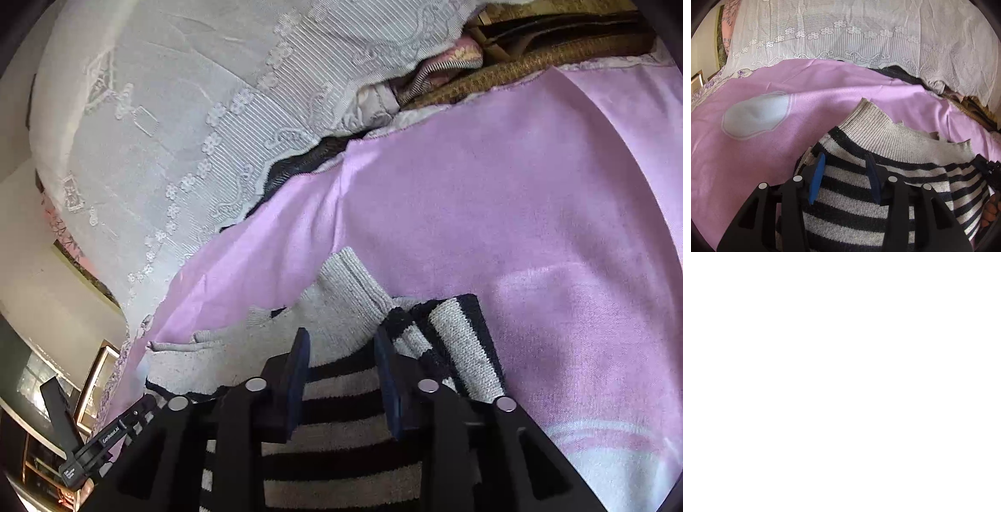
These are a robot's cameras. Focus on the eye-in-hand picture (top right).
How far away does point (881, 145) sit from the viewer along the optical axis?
0.491ft

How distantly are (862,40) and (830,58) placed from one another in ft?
0.498

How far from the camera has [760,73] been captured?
1.031 ft

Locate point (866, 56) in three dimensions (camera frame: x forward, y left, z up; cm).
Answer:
(39.6, -8.4, 27.3)

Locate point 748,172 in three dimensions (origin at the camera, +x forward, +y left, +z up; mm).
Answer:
(102, 117, -55)

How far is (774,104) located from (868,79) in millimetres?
229

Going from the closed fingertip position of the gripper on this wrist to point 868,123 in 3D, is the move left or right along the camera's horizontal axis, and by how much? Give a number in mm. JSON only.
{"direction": "right", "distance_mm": 30}

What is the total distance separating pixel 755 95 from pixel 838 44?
35.1cm

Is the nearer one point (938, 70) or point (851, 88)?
point (851, 88)

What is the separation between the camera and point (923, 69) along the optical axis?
1.198 feet

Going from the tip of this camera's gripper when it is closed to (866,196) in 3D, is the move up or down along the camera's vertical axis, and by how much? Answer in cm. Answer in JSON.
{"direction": "down", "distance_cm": 3.3}

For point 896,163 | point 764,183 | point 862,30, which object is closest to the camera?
point 764,183

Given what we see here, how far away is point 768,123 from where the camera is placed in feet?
0.521

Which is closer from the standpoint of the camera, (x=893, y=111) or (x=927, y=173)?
(x=927, y=173)

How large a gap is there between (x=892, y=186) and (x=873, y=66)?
457 mm

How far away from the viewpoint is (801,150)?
0.141 m

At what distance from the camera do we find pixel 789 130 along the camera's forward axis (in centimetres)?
15.9

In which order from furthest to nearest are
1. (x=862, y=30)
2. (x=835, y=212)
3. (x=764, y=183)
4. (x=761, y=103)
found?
(x=862, y=30) → (x=761, y=103) → (x=835, y=212) → (x=764, y=183)

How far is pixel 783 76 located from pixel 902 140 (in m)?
0.338

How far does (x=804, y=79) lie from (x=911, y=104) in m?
0.285

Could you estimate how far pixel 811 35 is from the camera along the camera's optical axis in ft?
1.174

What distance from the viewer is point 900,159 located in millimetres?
142

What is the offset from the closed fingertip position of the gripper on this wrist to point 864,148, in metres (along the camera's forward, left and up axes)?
(0.011, -0.023, 0.009)

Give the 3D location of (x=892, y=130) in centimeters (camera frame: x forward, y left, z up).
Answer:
(16.6, -7.0, -0.5)

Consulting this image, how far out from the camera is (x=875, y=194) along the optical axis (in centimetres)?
7.8

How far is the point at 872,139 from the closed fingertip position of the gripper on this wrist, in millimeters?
44
